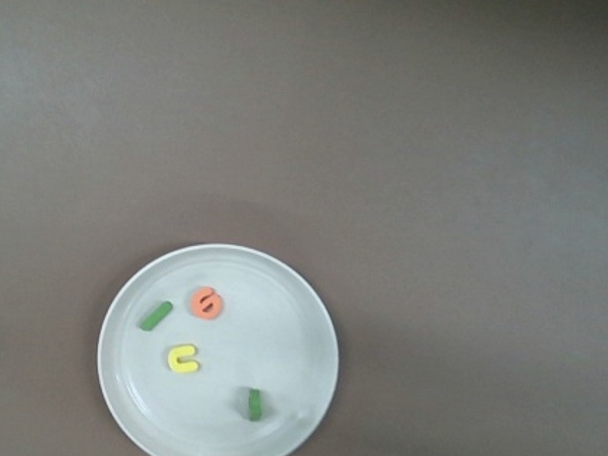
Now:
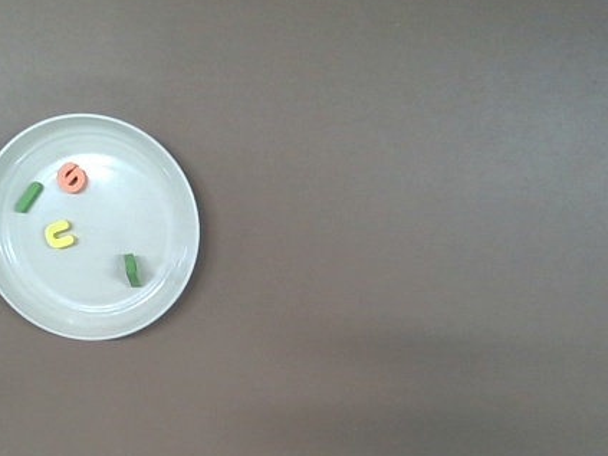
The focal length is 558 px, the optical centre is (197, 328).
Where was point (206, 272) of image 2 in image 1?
[331, 416]
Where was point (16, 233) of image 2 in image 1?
[136, 350]
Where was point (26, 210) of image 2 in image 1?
[151, 328]
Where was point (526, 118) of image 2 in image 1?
out of view
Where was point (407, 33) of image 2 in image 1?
[586, 204]
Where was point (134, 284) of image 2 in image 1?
[253, 418]
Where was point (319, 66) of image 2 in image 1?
[487, 225]
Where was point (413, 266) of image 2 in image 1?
[548, 437]
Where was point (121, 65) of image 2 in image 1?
[278, 195]
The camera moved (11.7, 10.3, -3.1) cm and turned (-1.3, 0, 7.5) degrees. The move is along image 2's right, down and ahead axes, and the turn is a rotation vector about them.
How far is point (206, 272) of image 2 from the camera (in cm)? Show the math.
In image 1: (331, 416)
Lens distortion: small
Corrected for the turn = (331, 416) rotated by (1.3, 0, -7.5) degrees = (340, 385)
Parallax in x = 340 - 206 = 134 px
Pixels from centre = 340 - 197 = 143 px
Depth = (focal length * move right - pixels from centre * move ahead) / parallax = (558 * 11.7 - 143 * (-3.1)) / 134 = (6528.6 - (-443.3)) / 134 = 6971.9 / 134 = 52.0 cm
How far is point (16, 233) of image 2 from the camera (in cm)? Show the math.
In image 1: (136, 350)
Lens distortion: small
Corrected for the turn = (136, 350) rotated by (1.3, 0, -7.5) degrees = (139, 345)
Parallax in x = 139 - 16 = 123 px
Pixels from centre = 139 - 197 = -58 px
Depth = (focal length * move right - pixels from centre * move ahead) / parallax = (558 * 11.7 - (-58) * (-3.1)) / 123 = (6528.6 - 179.8) / 123 = 6348.8 / 123 = 51.6 cm
